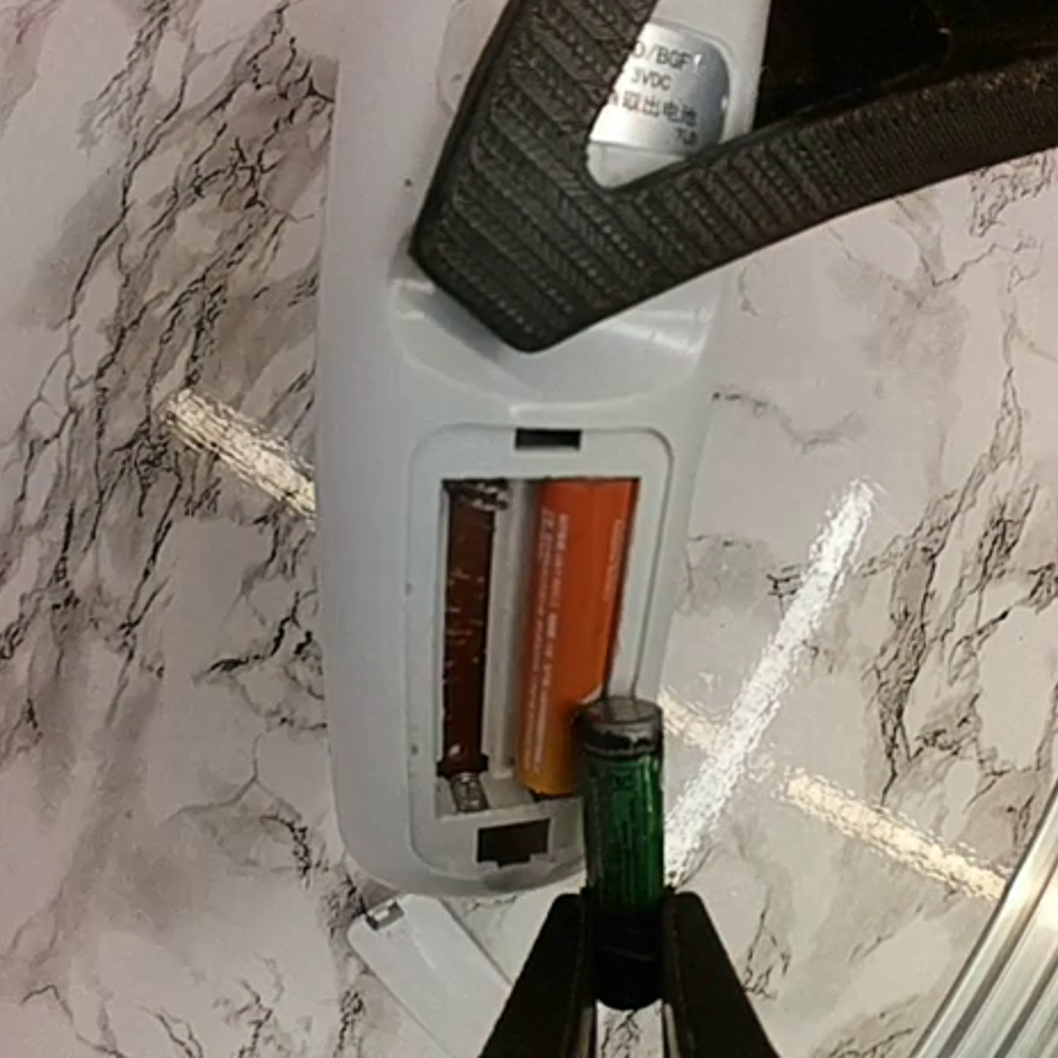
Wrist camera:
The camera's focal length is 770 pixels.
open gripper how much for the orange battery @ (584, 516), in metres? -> 0.010m.
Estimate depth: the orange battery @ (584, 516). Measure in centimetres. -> 8.0cm.
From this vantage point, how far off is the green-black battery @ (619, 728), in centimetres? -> 8.5cm.
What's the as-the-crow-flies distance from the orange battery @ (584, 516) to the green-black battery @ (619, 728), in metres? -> 0.024m.
